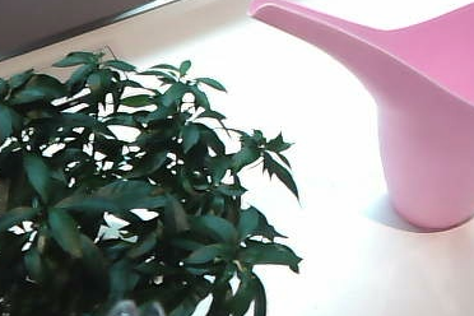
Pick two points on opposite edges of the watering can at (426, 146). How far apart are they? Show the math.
Physical size: about 20.0 cm
Edge pixels: (422, 23), (430, 228)
Size in the image = sqrt((430 - 422)^2 + (228 - 23)^2) = 205 px
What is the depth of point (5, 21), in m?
0.767
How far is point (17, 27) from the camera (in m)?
0.783
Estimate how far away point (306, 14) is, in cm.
37.4
